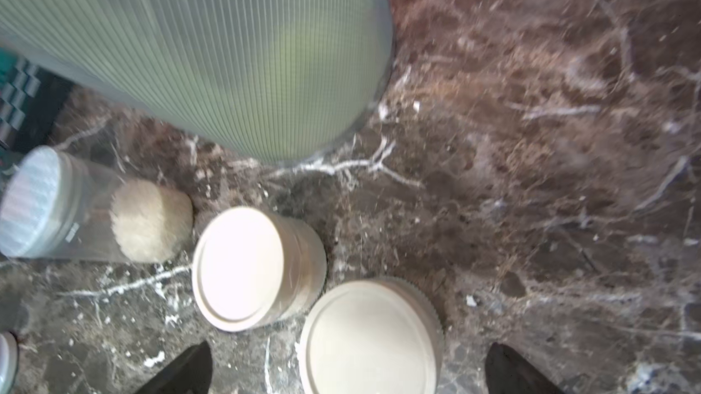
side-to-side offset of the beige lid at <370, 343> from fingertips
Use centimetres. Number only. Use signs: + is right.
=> 1.2
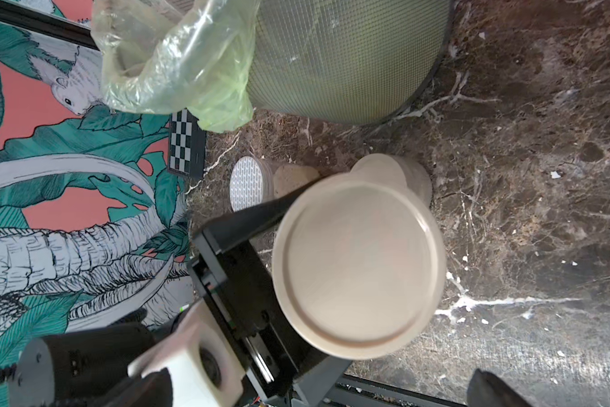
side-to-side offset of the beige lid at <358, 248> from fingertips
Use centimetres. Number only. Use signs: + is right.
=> 1.8
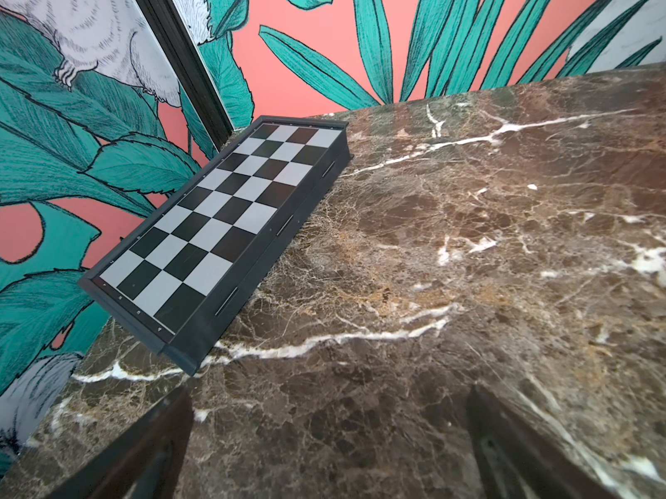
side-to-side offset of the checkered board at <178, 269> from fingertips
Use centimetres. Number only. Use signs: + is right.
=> -11.0
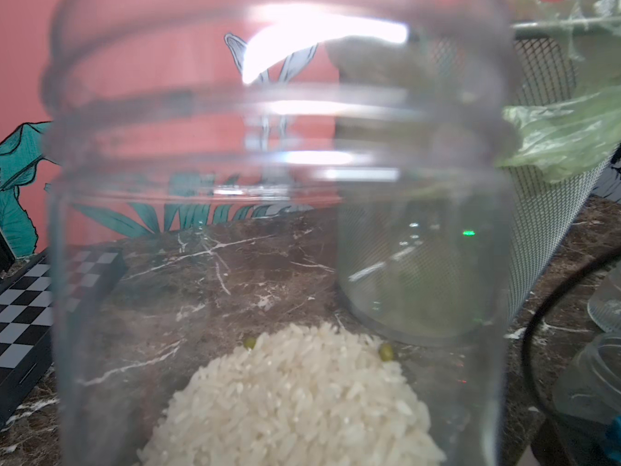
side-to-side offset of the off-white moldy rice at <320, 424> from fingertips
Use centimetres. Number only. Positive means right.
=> 1.0
